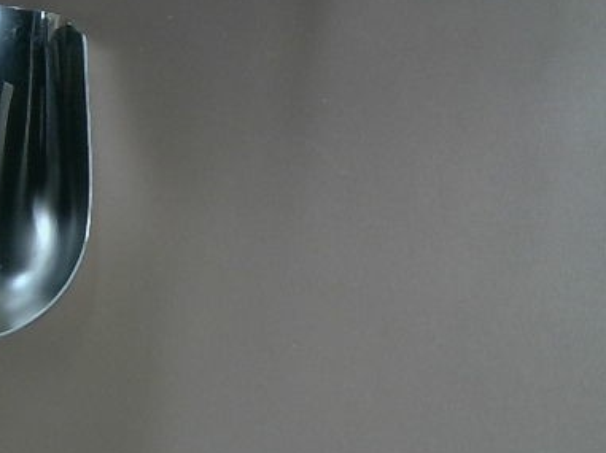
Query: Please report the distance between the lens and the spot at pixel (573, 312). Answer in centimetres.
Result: 34.3cm.
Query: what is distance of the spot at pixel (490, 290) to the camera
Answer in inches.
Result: 13.4in.
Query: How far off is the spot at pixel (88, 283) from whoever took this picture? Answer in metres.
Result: 0.330m.
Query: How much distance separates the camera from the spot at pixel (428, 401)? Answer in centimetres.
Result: 34.1cm.
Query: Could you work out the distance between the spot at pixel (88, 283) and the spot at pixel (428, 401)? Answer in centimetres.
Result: 16.5cm.
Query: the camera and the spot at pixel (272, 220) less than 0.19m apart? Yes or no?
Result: No.
